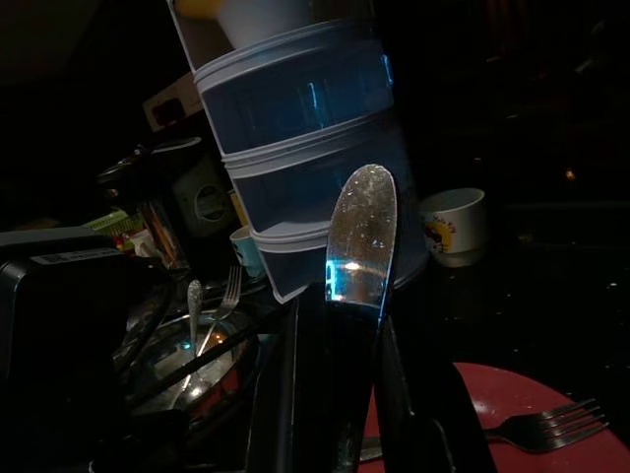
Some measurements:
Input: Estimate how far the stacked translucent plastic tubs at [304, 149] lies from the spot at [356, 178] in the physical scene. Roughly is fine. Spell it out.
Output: twenty-nine centimetres
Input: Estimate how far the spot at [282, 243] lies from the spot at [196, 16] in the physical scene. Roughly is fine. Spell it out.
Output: twenty-eight centimetres
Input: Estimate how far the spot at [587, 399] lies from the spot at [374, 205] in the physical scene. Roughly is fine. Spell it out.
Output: twenty-eight centimetres
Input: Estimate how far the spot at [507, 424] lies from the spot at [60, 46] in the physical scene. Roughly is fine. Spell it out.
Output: one hundred twenty-four centimetres
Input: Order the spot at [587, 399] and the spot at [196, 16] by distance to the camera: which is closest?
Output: the spot at [587, 399]
